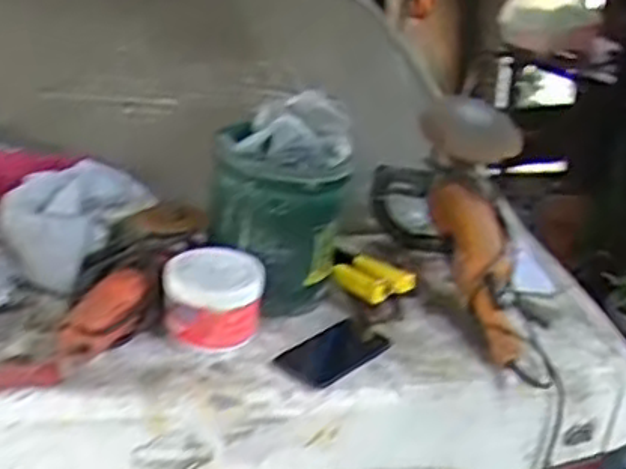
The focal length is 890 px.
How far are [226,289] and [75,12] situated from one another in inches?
33.97

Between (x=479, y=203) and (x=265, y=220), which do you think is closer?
(x=265, y=220)

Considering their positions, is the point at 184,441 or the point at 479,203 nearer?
the point at 184,441

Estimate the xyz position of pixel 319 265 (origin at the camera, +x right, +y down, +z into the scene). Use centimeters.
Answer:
(0.9, 3.9, 112.3)

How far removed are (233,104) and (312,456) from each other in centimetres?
68.7

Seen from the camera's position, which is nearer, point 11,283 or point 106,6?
point 11,283

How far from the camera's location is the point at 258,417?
0.97m

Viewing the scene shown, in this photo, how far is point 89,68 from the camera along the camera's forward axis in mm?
1547

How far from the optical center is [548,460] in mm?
1125

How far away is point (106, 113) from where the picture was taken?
1.46 meters

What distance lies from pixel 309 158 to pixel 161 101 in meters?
0.54

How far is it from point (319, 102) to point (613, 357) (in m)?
0.52

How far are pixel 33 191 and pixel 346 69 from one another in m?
1.09

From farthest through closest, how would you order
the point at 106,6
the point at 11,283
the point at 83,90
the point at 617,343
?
the point at 106,6
the point at 83,90
the point at 617,343
the point at 11,283

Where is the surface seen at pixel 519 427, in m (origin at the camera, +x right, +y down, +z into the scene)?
(0.253, 0.237, 1.082)

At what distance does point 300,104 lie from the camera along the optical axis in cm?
113.3

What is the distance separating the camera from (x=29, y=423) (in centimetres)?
90.1

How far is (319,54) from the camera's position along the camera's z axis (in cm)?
205.3

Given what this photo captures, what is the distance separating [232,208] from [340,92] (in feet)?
3.55

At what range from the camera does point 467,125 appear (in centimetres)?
124.0

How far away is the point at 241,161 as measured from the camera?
1054 millimetres

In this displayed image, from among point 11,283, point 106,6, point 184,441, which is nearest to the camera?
point 184,441

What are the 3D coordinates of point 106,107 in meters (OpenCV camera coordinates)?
(-0.338, -0.208, 1.456)
